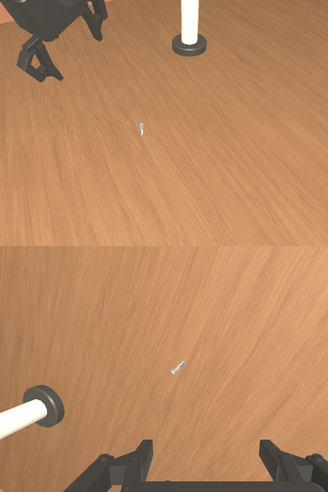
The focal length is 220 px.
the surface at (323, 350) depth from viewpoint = 27 centimeters
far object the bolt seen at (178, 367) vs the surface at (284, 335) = the bolt seen at (178, 367)
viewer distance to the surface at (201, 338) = 33 centimeters
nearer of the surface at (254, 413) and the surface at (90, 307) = the surface at (254, 413)
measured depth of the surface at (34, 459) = 57 centimeters
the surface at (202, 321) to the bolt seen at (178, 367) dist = 8 centimeters
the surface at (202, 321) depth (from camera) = 32 centimeters
